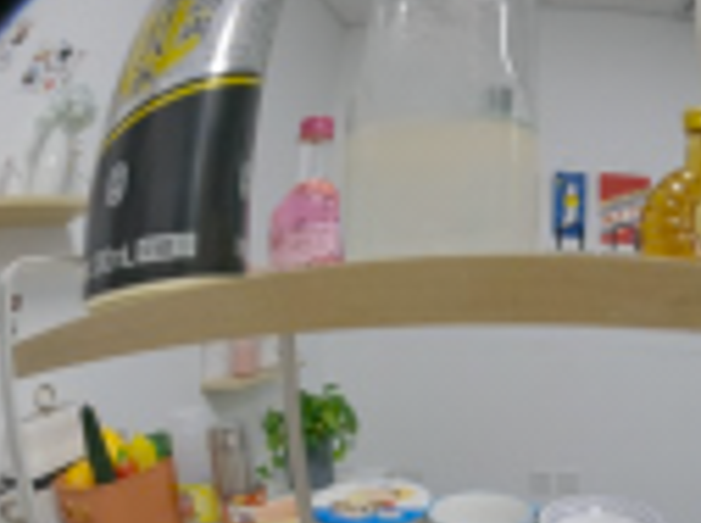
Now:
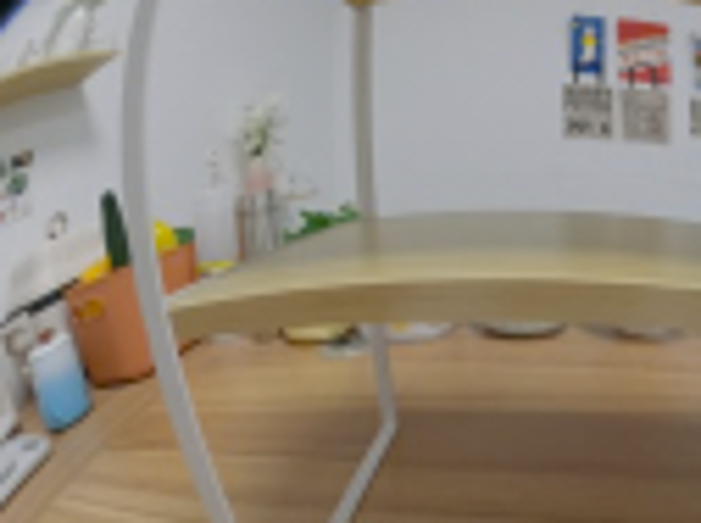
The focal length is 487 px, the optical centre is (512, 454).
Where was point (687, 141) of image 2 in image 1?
hidden
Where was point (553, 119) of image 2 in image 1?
hidden
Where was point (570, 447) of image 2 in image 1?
out of view
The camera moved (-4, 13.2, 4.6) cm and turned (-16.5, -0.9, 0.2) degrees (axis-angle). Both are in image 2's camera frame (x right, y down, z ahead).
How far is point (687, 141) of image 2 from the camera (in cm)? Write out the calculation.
Same point in image 1: hidden, so can't triangulate
Estimated depth ≈ 148.9 cm
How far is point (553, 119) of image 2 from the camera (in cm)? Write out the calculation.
Same point in image 1: hidden, so can't triangulate
Estimated depth ≈ 149.6 cm
